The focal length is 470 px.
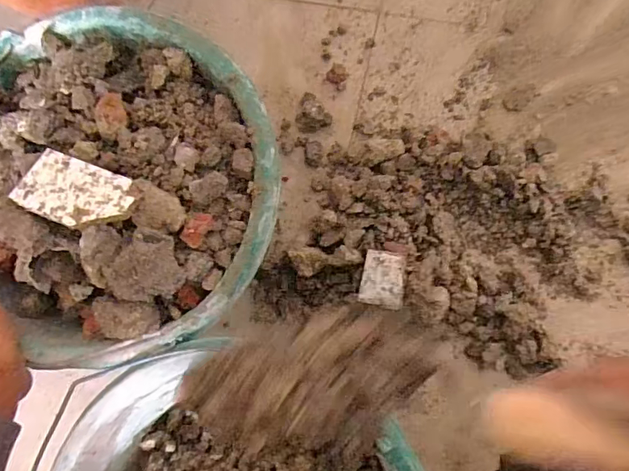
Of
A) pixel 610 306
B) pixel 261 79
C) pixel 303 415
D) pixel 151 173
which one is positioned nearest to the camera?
pixel 303 415

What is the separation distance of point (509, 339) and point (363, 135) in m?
0.254

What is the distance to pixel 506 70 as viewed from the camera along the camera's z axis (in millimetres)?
494

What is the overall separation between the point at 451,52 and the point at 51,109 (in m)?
0.388

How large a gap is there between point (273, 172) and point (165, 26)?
14.1cm

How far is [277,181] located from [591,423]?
0.758 ft

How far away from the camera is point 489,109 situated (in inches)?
19.47

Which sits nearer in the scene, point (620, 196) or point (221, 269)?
point (221, 269)

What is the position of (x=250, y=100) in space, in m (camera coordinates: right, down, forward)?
(-0.046, -0.097, 0.339)

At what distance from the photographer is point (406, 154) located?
471mm

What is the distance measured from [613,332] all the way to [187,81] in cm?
45.3

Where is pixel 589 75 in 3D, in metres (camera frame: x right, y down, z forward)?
(0.280, -0.163, 0.480)

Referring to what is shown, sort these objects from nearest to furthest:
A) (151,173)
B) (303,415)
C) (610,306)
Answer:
(303,415), (151,173), (610,306)

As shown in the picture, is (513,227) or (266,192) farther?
(513,227)

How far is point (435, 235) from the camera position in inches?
18.08

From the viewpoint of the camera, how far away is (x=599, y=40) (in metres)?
0.484

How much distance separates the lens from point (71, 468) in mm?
327

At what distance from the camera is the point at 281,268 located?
1.594 ft

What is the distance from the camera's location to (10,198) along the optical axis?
0.308 metres

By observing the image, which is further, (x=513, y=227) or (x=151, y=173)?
(x=513, y=227)

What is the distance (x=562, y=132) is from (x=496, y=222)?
115 mm

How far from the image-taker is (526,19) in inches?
19.50

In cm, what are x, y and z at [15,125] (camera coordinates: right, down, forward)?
(-22.7, -8.4, 35.8)
